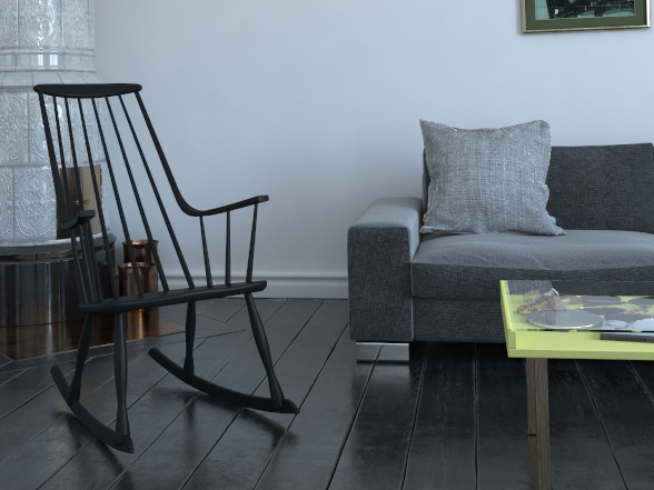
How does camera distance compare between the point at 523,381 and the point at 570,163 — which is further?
the point at 570,163

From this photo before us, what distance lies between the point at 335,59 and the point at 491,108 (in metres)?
0.76

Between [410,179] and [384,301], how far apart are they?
1206mm

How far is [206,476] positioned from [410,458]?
1.71 ft

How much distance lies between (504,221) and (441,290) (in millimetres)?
553

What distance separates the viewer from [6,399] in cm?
320

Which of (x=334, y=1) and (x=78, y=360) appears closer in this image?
(x=78, y=360)

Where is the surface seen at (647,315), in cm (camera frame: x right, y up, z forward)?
(302, -63, 955)

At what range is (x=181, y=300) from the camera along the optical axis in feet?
9.02

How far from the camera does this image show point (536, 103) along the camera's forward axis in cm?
446

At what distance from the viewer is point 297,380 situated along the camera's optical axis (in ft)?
11.0

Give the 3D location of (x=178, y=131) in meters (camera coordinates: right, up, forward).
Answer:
(-0.72, 0.55, 4.72)

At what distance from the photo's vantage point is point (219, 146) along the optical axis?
4702 millimetres

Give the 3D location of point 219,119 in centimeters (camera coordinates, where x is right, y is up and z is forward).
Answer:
(-52, 60, 468)

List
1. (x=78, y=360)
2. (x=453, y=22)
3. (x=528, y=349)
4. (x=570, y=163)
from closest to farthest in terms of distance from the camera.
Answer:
1. (x=528, y=349)
2. (x=78, y=360)
3. (x=570, y=163)
4. (x=453, y=22)

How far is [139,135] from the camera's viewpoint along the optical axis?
4754 mm

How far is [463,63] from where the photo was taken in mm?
4477

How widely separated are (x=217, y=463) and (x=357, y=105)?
2340mm

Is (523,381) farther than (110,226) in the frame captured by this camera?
No

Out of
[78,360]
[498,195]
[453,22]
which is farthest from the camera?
[453,22]

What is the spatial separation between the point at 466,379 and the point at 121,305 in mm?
1239

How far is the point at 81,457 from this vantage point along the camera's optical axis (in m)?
2.67

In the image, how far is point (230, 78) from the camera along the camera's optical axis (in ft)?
15.2
